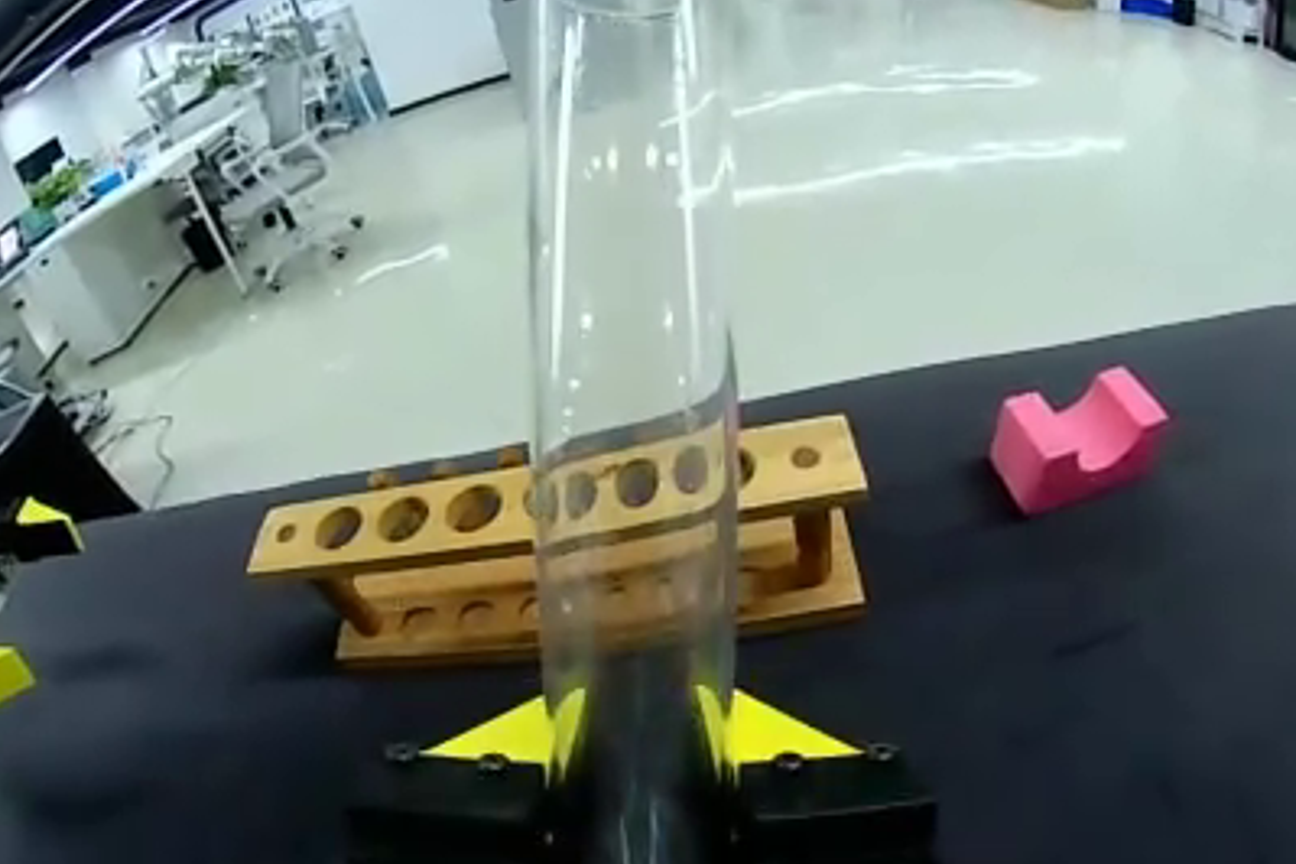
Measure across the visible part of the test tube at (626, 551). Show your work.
True size: about 2.7 cm
Edges: (538, 553), (736, 550)
Apparent size = sqrt((736 - 538)^2 + (553 - 550)^2) = 198 px
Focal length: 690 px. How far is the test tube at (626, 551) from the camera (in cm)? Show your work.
Distance = focal length * true size / apparent size = 690 * 2.7 / 198 = 9.4 cm
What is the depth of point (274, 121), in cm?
250.4
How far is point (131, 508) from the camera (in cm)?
152.3
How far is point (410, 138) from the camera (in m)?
3.797
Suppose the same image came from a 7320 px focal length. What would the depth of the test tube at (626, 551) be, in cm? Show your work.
Distance = focal length * true size / apparent size = 7320 * 2.7 / 198 = 99.8 cm
